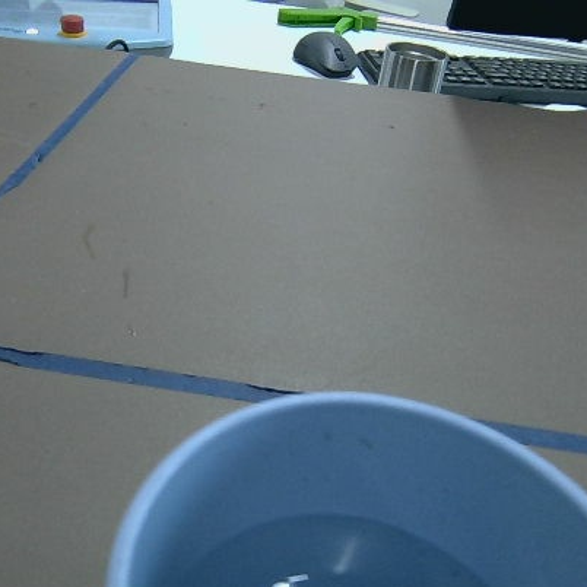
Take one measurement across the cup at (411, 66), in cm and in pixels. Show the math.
Physical size ~ 5.6 cm
Endpoints: (382, 62), (444, 71)
Size in pixels = sqrt((444 - 382)**2 + (71 - 62)**2) = 63 px
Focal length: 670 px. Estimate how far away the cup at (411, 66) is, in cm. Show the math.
Distance = focal length * physical size / size in pixels = 670 * 5.6 / 63 = 59.6 cm
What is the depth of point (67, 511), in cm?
22.4
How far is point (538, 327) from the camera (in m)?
0.330
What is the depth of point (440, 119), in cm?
53.9
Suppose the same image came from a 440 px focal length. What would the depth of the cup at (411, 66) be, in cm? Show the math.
Distance = focal length * physical size / size in pixels = 440 * 5.6 / 63 = 39.1 cm
